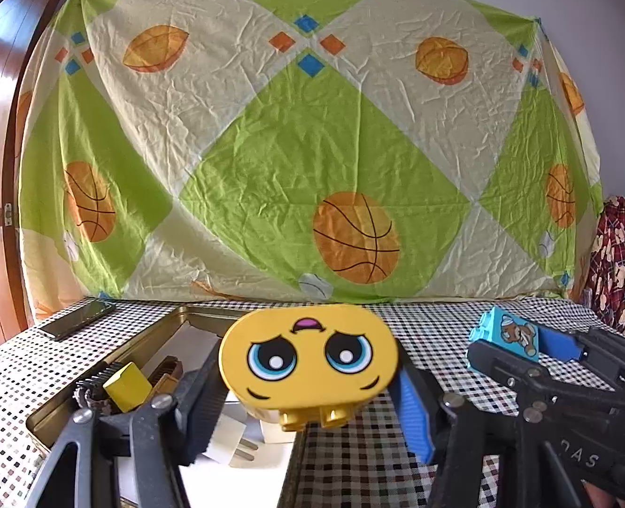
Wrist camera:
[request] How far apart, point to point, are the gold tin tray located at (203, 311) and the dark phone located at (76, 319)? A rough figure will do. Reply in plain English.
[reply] 261 mm or so.
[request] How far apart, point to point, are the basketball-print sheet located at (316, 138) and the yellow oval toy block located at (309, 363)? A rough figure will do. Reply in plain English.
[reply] 424 mm or so.
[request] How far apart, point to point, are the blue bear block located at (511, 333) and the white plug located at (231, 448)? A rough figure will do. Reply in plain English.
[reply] 199 mm or so.
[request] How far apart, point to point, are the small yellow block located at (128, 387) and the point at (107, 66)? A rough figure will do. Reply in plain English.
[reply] 583 mm or so.
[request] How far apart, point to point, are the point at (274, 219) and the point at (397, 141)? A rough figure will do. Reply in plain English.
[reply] 253 mm or so.
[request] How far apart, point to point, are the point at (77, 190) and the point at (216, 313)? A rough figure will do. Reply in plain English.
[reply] 389 mm or so.
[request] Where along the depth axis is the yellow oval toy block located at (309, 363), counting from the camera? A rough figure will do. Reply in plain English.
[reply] I'd say 88 mm.
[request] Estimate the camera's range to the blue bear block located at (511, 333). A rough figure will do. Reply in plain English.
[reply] The camera is 137 mm from the blue bear block located at (511, 333).
